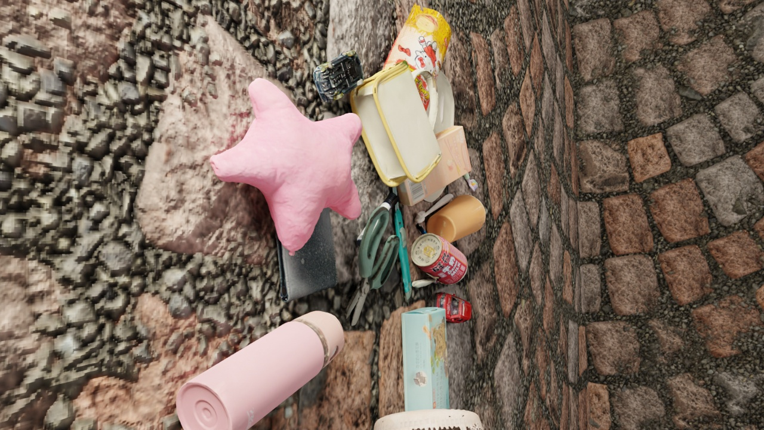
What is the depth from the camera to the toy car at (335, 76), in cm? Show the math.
Edges: (316, 88), (360, 65)
Physical span across the view ~ 6.6 cm
Span in the image = sqrt((360 - 316)**2 + (88 - 65)**2) = 50 px
Focal length ~ 550 px
Depth = focal length * physical span / span in the image = 550 * 6.6 / 50 = 72.6 cm
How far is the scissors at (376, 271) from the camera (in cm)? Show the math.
Edges: (378, 207), (355, 325)
Physical span across the view ~ 17.3 cm
Span in the image = sqrt((378 - 355)**2 + (325 - 207)**2) = 120 px
Depth = focal length * physical span / span in the image = 550 * 17.3 / 120 = 79.3 cm
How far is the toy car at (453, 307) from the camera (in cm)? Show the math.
Edges: (435, 306), (471, 306)
Physical span across the view ~ 6.8 cm
Span in the image = 471 - 435 = 36 px
Depth = focal length * physical span / span in the image = 550 * 6.8 / 36 = 103.9 cm
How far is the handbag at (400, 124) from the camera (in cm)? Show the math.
Edges: (375, 73), (420, 181)
Physical span across the view ~ 17.9 cm
Span in the image = sqrt((420 - 375)**2 + (181 - 73)**2) = 117 px
Depth = focal length * physical span / span in the image = 550 * 17.9 / 117 = 84.1 cm
